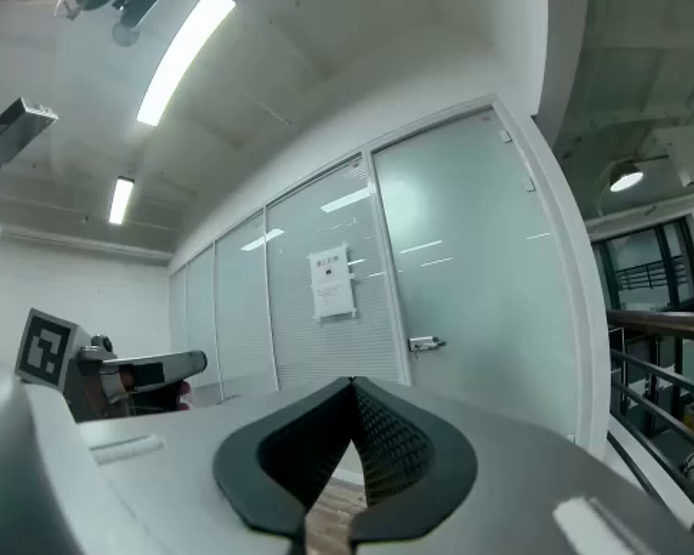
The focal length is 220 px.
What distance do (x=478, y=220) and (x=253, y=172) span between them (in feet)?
6.495

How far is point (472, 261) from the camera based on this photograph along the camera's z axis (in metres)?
0.899

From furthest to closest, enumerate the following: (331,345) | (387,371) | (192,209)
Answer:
(192,209) > (331,345) > (387,371)

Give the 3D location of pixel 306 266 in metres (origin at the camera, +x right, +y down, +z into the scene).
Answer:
(-0.266, -0.072, 1.421)

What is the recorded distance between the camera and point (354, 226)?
4.085 ft

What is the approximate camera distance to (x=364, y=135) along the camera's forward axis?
123.5cm

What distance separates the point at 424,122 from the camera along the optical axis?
101.7 cm

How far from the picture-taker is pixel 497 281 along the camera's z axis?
83.3cm

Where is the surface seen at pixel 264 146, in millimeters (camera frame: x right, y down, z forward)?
(-826, -1282, 1876)

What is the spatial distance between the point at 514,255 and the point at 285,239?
4.673 ft

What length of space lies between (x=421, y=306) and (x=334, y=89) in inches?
71.18

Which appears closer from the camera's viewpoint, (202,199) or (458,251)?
(458,251)

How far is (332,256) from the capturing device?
51.47 inches

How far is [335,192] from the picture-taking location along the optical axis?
1344mm

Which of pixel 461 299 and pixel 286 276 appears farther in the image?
pixel 286 276

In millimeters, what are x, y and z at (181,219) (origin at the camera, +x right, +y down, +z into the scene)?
(-2847, -987, 3160)

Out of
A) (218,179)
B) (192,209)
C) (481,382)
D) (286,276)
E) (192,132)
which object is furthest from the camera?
(192,209)

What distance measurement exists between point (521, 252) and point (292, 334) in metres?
1.417

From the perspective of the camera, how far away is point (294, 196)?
5.097 feet

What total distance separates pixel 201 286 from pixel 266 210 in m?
1.456

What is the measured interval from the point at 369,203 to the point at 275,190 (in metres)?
0.904

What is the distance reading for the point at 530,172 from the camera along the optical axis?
2.390 ft

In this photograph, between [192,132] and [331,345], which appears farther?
[192,132]
